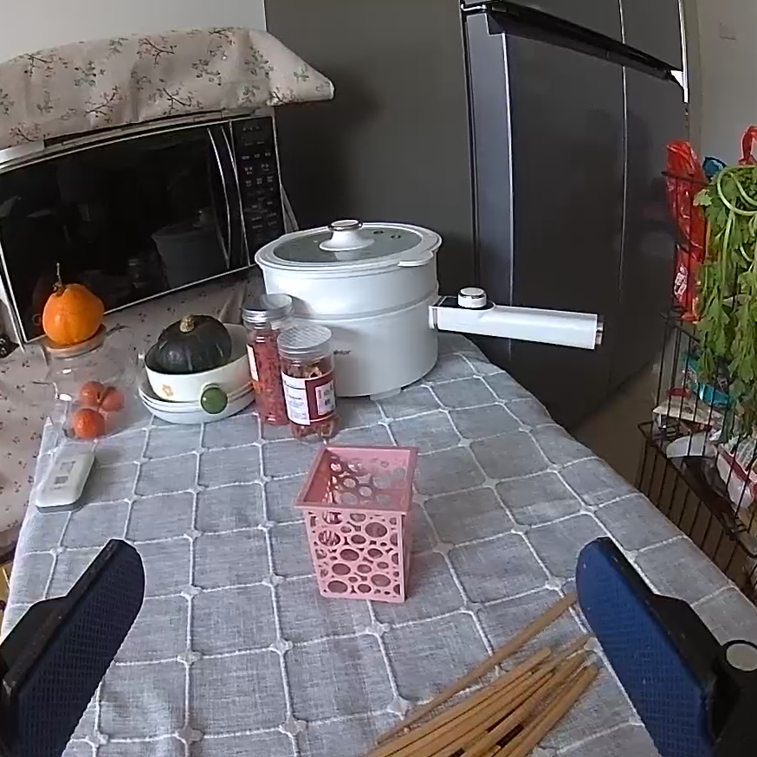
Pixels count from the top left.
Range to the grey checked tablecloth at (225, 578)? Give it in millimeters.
429
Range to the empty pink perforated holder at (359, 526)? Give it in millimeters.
362
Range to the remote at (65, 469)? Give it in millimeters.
546
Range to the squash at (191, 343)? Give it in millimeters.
635
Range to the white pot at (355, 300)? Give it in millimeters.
592
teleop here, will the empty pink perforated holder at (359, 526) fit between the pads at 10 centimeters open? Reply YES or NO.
YES
